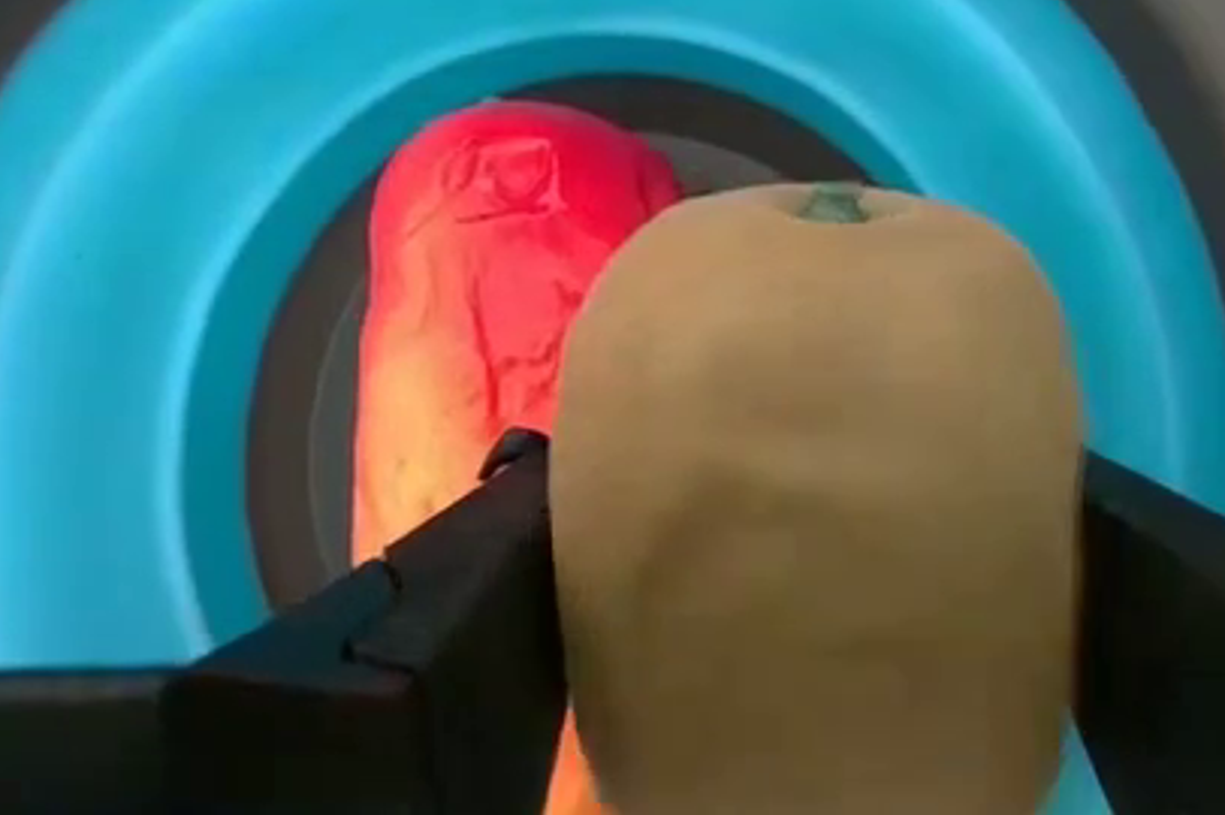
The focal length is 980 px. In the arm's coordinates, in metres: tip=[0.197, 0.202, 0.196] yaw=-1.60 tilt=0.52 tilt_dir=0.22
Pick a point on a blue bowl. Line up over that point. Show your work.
Blue bowl: at (92, 345)
Going straight down, the gripper lands at: (795, 463)
Error right in the picture ≈ -0.116 m
Error up in the picture ≈ 0.019 m
Picture right, in the arm's axes = (cos(yaw), sin(yaw)) = (cos(-1.60), sin(-1.60)) = (-0.029, -1.000)
Picture up, in the arm's axes = (-sin(yaw), cos(yaw)) = (1.000, -0.029)
Move = error right · picture right + error up · picture up = -0.116 · (-0.029, -1.000) + 0.019 · (1.000, -0.029) = (0.022, 0.115) m
Target = tip + move = (0.197, 0.202) + (0.022, 0.115) = (0.219, 0.317) m
Length of the move = √(0.022² + 0.115²) = 0.117 m
Lined up before moving (within 0.02 m)? 0.117 ≥ 0.02, so no
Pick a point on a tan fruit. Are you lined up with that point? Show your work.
Tan fruit: at (822, 493)
Going straight down, the gripper lands at: (795, 463)
Error right in the picture ≈ 0.004 m
Error up in the picture ≈ -0.002 m
Picture right, in the arm's axes = (cos(yaw), sin(yaw)) = (cos(-1.60), sin(-1.60)) = (-0.029, -1.000)
Picture up, in the arm's axes = (-sin(yaw), cos(yaw)) = (1.000, -0.029)
Move = error right · picture right + error up · picture up = 0.004 · (-0.029, -1.000) + (-0.002) · (1.000, -0.029) = (-0.002, -0.004) m
Target = tip + move = (0.197, 0.202) + (-0.002, -0.004) = (0.195, 0.198) m
Length of the move = √((-0.002)² + (-0.004)²) = 0.004 m
Lined up (within 0.02 m)? 0.004 < 0.02, so yes
